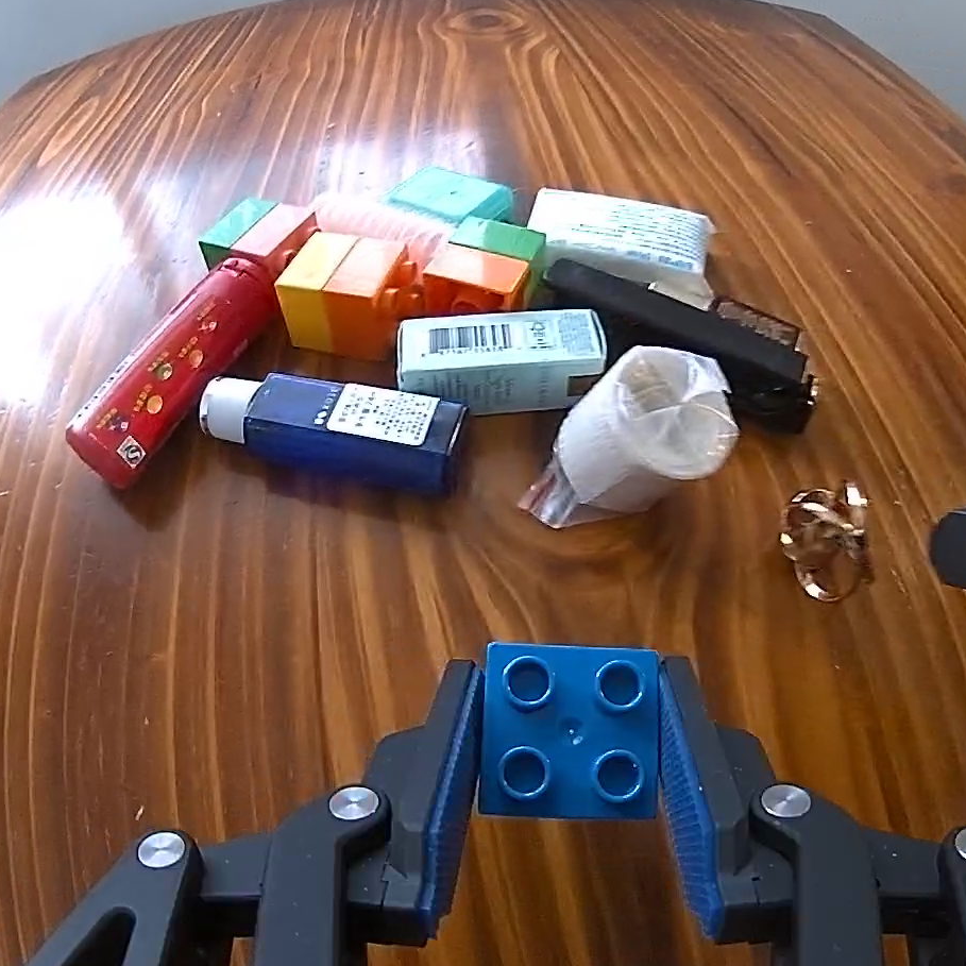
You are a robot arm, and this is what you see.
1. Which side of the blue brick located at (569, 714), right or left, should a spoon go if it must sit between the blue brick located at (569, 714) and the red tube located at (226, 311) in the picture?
Left.
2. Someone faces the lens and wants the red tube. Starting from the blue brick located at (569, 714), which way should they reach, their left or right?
Right.
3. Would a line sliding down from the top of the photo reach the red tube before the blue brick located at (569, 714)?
Yes.
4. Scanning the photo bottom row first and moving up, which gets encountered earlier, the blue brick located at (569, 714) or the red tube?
The blue brick.
